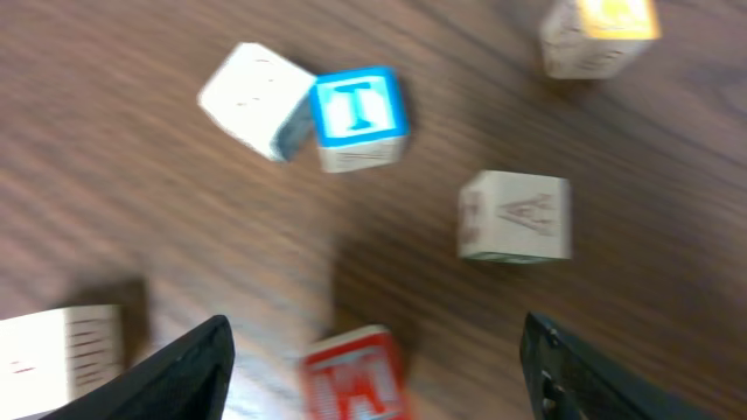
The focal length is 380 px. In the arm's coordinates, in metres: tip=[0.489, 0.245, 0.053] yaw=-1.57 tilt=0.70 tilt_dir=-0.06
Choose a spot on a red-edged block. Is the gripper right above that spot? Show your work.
Red-edged block: pixel (351, 366)
Spot straight below the gripper: (365, 339)
Offset right in the image ≈ -0.005 m
Offset up in the image ≈ -0.009 m
Image right, in the arm's axes = (cos(yaw), sin(yaw)) = (cos(-1.57), sin(-1.57)) = (0.001, -1.000)
Image up, in the arm's axes = (-sin(yaw), cos(yaw)) = (1.000, 0.001)
Move = offset right · image right + offset up · image up = -0.005 · (0.001, -1.000) + (-0.009) · (1.000, 0.001) = (-0.009, 0.005) m
Goal = tip + move = (0.489, 0.245) + (-0.009, 0.005) = (0.480, 0.250) m
Distance to move = √((-0.009)² + 0.005²) = 0.010 m
Lined up (within 0.02 m)? 0.010 < 0.02, so yes
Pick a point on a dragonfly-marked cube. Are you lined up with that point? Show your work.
Dragonfly-marked cube: pixel (356, 97)
Spot straight below the gripper: (365, 339)
Offset right in the image ≈ -0.005 m
Offset up in the image ≈ 0.086 m
Image right, in the arm's axes = (cos(yaw), sin(yaw)) = (cos(-1.57), sin(-1.57)) = (0.001, -1.000)
Image up, in the arm's axes = (-sin(yaw), cos(yaw)) = (1.000, 0.001)
Move = offset right · image right + offset up · image up = -0.005 · (0.001, -1.000) + 0.086 · (1.000, 0.001) = (0.086, 0.005) m
Goal = tip + move = (0.489, 0.245) + (0.086, 0.005) = (0.575, 0.250) m
Distance to move = √(0.086² + 0.005²) = 0.086 m
Lined up (within 0.02 m)? 0.086 ≥ 0.02, so no
